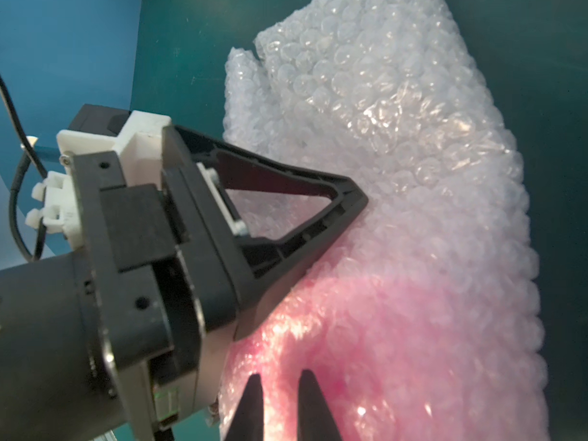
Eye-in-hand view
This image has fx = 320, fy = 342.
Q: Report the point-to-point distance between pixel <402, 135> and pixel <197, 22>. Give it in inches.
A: Roughly 13.1 inches in a straight line.
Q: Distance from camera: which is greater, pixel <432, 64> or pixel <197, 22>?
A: I'd go with pixel <197, 22>.
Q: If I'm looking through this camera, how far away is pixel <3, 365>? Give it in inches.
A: It's 3.0 inches away.
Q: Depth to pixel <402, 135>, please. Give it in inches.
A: Depth: 5.4 inches.
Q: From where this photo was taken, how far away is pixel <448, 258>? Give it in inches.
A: Roughly 4.6 inches.
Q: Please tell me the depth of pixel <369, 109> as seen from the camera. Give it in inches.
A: 5.6 inches, roughly.
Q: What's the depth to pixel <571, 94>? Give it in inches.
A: Maybe 5.0 inches.
